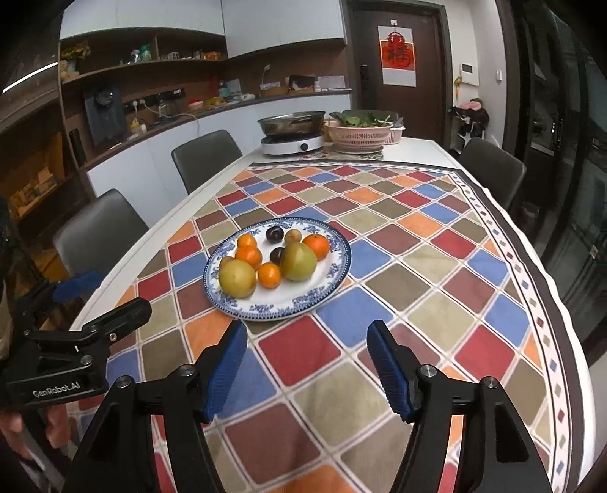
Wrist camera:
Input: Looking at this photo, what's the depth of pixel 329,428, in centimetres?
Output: Roughly 16.8 centimetres.
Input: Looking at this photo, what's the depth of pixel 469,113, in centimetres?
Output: Roughly 131.2 centimetres.
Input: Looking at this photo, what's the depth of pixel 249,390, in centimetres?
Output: Roughly 20.4 centimetres.
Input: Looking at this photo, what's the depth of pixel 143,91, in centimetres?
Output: Roughly 99.6 centimetres.
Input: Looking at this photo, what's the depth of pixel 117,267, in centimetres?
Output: Roughly 39.4 centimetres.
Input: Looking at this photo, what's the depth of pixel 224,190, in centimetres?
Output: Roughly 61.8 centimetres.
